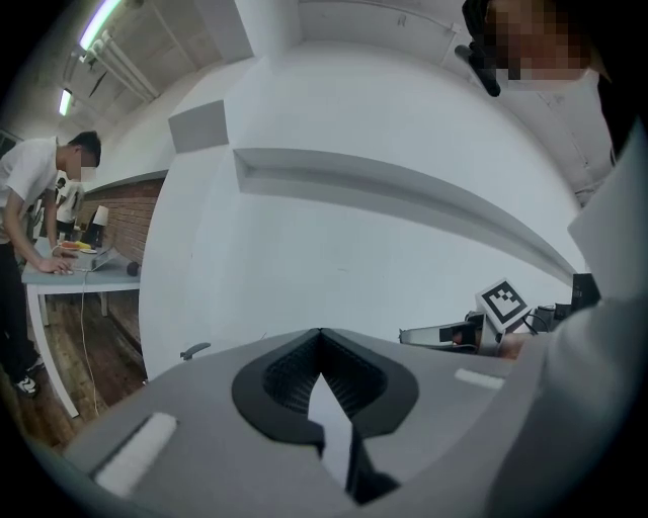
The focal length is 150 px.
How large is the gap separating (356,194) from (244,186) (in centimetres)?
56.3

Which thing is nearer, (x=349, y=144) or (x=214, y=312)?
(x=349, y=144)

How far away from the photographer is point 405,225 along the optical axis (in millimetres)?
654

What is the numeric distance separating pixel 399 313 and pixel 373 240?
350mm

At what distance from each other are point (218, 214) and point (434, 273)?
1023mm

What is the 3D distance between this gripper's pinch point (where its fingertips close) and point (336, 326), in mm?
571

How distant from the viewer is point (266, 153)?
57.1 cm

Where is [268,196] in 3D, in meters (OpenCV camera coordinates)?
(-0.262, -0.288, 0.684)

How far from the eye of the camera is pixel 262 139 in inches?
21.44

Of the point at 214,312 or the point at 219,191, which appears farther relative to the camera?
the point at 214,312

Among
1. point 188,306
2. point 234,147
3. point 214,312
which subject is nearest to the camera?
point 188,306

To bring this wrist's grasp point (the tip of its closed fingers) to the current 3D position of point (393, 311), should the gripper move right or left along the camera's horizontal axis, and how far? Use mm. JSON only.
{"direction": "right", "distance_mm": 303}

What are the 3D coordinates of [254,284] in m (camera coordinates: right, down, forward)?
(-0.311, 0.129, 0.652)

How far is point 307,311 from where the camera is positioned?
63.5 centimetres

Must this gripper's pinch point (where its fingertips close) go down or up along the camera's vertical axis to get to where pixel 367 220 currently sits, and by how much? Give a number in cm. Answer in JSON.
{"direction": "up", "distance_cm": 21.7}

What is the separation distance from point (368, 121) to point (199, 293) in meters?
1.05

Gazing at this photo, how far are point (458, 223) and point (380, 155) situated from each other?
554 millimetres

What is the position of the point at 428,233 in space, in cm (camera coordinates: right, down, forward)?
(50.9, -11.2, 64.8)

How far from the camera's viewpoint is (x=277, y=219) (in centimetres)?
67.4

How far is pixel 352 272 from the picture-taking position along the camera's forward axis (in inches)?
25.32

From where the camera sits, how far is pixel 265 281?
0.65 meters

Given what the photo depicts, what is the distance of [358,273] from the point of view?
642mm

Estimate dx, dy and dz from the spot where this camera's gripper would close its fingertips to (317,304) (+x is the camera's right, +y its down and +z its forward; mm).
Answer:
(-33, 151, 527)

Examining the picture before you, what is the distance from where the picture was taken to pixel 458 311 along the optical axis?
60.9 cm

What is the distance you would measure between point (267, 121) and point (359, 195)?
56.7 cm

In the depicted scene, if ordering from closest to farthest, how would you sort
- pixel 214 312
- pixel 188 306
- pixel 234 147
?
pixel 188 306 → pixel 234 147 → pixel 214 312
